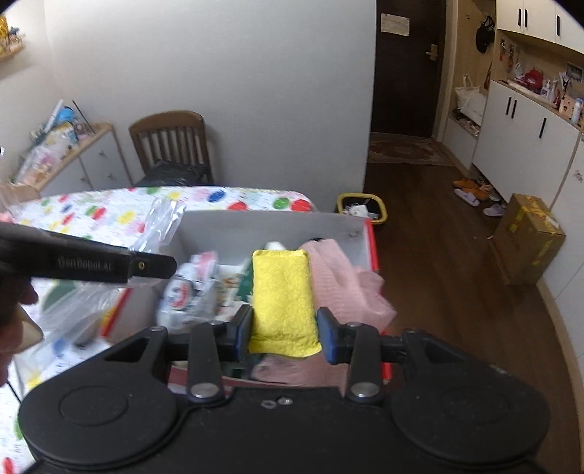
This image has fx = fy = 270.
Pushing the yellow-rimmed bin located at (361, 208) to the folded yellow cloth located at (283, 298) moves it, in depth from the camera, closer
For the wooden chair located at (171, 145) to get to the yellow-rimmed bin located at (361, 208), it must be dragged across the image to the right.
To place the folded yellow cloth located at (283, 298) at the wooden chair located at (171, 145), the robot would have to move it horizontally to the left in the image.
